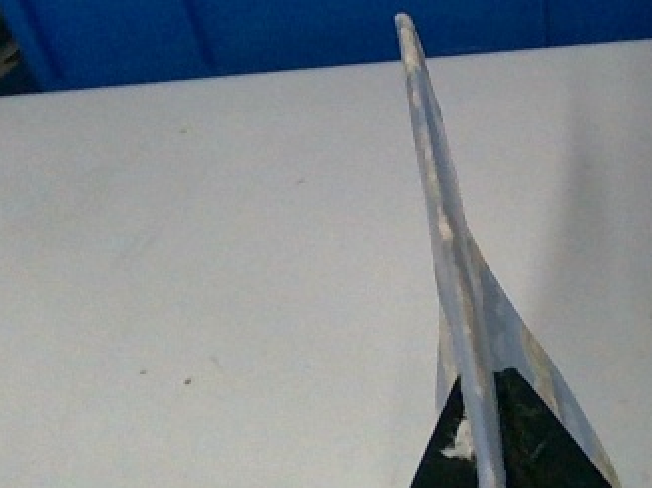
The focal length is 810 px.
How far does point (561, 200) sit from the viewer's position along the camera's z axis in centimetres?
27.8

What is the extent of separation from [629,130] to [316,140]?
12.5 cm

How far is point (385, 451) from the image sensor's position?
9.18 inches

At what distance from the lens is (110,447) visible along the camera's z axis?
0.853 feet

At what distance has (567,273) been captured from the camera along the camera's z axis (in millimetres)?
256

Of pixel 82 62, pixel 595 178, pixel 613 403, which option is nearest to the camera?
pixel 613 403

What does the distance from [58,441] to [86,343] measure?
0.04 m

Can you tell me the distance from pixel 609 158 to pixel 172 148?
0.18m

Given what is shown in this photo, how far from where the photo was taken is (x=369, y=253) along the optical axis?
286mm

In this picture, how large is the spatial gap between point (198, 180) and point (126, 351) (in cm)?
8.5

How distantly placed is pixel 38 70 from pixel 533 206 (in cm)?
32.6

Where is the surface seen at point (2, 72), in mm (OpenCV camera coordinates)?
(-241, -130, 628)

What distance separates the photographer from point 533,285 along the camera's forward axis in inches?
10.12

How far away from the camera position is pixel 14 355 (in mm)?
300

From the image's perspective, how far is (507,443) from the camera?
0.08 meters

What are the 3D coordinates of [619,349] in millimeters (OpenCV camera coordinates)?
(87, 31, 233)

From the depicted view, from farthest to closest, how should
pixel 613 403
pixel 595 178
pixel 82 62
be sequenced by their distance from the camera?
pixel 82 62 → pixel 595 178 → pixel 613 403

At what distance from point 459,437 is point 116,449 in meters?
0.20

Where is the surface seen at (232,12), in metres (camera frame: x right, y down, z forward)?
(-0.049, -0.124, 0.432)

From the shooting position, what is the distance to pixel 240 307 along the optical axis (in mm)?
286

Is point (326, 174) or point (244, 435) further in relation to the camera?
point (326, 174)

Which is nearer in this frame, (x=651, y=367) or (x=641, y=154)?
(x=651, y=367)

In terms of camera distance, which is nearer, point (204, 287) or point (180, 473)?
point (180, 473)
